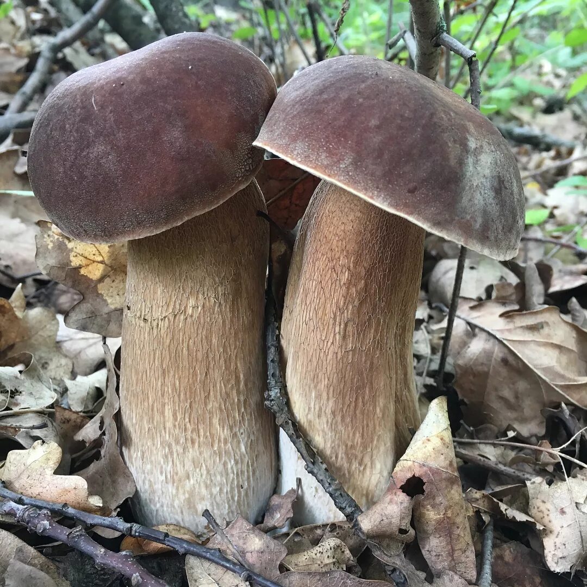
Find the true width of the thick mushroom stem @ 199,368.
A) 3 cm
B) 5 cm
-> B
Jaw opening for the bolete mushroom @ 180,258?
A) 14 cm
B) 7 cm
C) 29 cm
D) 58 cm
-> B
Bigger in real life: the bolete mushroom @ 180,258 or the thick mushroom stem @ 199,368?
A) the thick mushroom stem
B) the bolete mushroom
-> B
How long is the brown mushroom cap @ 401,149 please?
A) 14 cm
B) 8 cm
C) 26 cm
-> B
